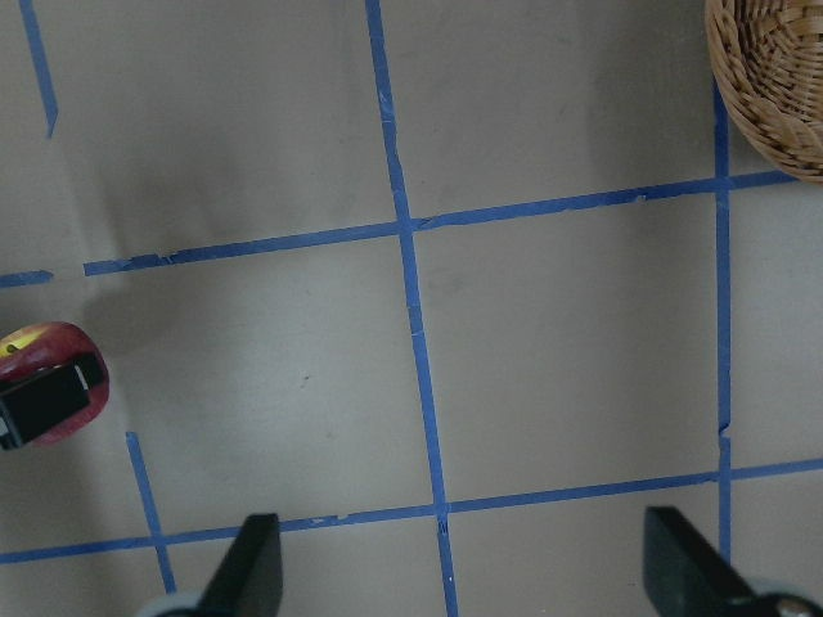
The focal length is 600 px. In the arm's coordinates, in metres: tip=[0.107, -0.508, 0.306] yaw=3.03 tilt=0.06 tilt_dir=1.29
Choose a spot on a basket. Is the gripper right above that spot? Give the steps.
Basket: at (764, 41)
Where the gripper would land: (436, 321)
Offset right in the image ≈ 0.224 m
Offset up in the image ≈ 0.193 m
Image right, in the arm's axes = (cos(yaw), sin(yaw)) = (cos(3.03), sin(3.03)) = (-0.994, 0.111)
Image up, in the arm's axes = (-sin(yaw), cos(yaw)) = (-0.111, -0.994)
Move = offset right × image right + offset up × image up = 0.224 × (-0.994, 0.111) + 0.193 × (-0.111, -0.994) = (-0.244, -0.167) m
Goal = tip + move = (0.107, -0.508) + (-0.244, -0.167) = (-0.137, -0.675) m
Distance to move = √((-0.244)² + (-0.167)²) = 0.296 m
Lined up (within 0.02 m)? 0.296 ≥ 0.02, so no
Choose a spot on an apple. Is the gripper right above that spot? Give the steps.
Apple: at (44, 346)
Where the gripper would land: (436, 321)
Offset right in the image ≈ -0.250 m
Offset up in the image ≈ 0.005 m, ignoring height (the point only appears below the landing spot because of the viewpoint)
Image right, in the arm's axes = (cos(yaw), sin(yaw)) = (cos(3.03), sin(3.03)) = (-0.994, 0.111)
Image up, in the arm's axes = (-sin(yaw), cos(yaw)) = (-0.111, -0.994)
Move = offset right × image right + offset up × image up = -0.250 × (-0.994, 0.111) + 0.005 × (-0.111, -0.994) = (0.248, -0.033) m
Goal = tip + move = (0.107, -0.508) + (0.248, -0.033) = (0.355, -0.541) m
Distance to move = √(0.248² + (-0.033)²) = 0.250 m
Lined up (within 0.02 m)? 0.250 ≥ 0.02, so no
